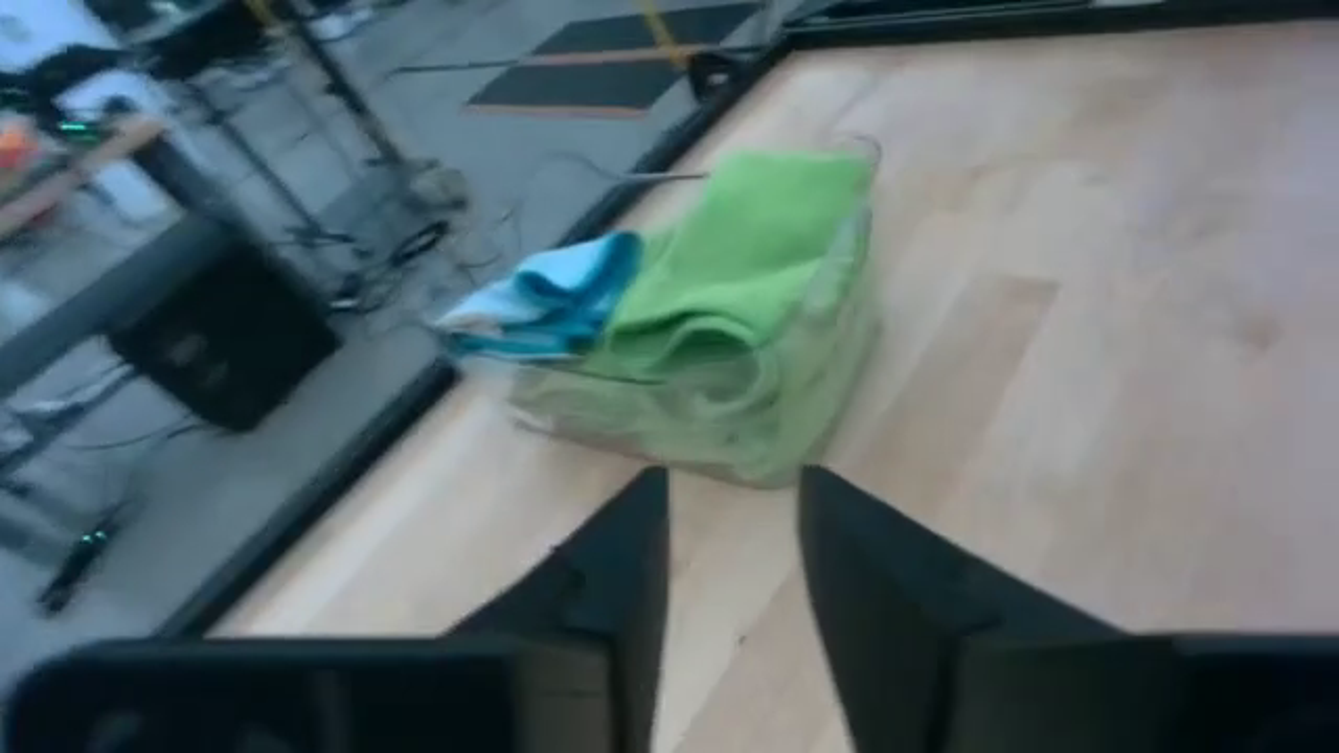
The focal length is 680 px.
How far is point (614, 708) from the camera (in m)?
0.069
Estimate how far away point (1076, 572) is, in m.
0.274
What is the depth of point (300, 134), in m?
3.266
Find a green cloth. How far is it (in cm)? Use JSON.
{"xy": [708, 385], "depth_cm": 30.7}
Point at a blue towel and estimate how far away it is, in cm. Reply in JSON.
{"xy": [532, 316], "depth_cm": 38.0}
